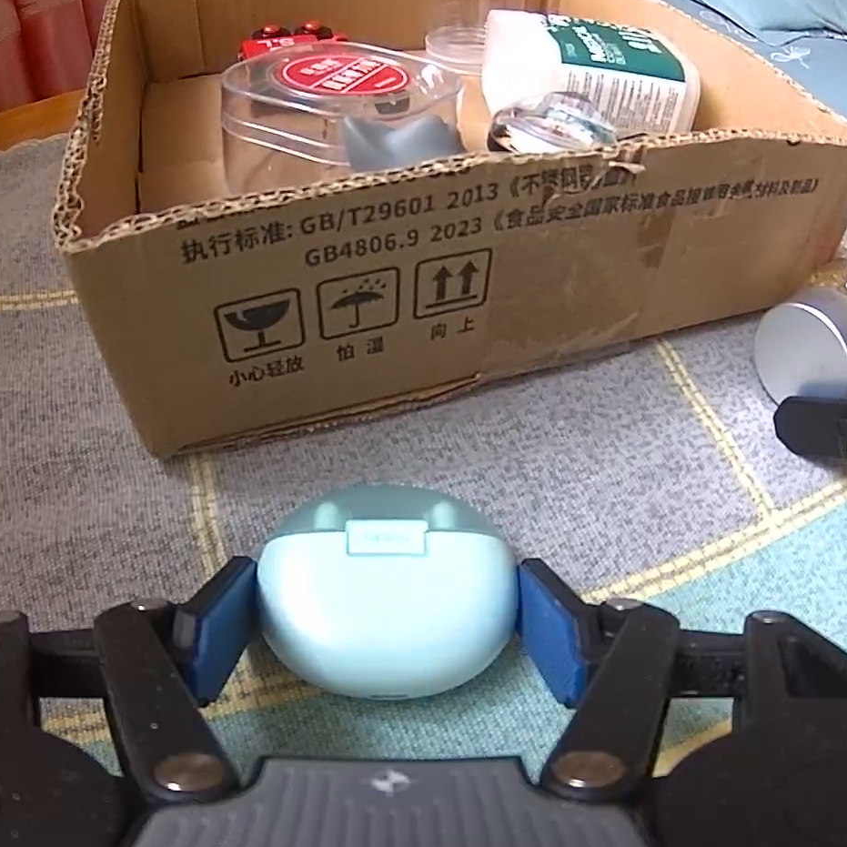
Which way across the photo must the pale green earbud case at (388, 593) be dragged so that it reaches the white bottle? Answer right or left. right
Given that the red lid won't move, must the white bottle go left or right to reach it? left
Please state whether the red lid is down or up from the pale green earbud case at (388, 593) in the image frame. up
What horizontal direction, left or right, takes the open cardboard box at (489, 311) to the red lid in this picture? left
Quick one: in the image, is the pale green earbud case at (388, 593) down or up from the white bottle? down
